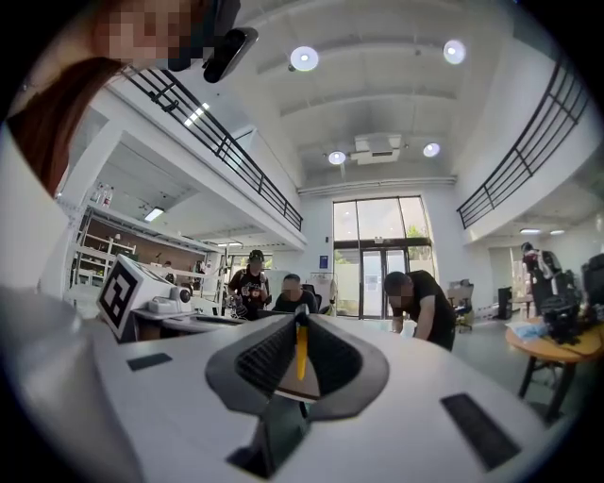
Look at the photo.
### Depth of the spot at <291, 195> from the viewer? I need it in meters.
It's roughly 4.86 meters from the lens.

### Which one is deeper in the image, the spot at <310, 283> or the spot at <209, 208>?
The spot at <310, 283> is more distant.

### Who's farther from the camera here, the spot at <357, 235> or the spot at <305, 297>?
Looks like the spot at <357, 235>.

### How much distance separates the camera from the spot at <344, 173>? I need it in meters.
4.66 meters or so.

### What is the distance between the camera and the spot at <386, 235>? I need it in meters.
Roughly 4.44 meters.

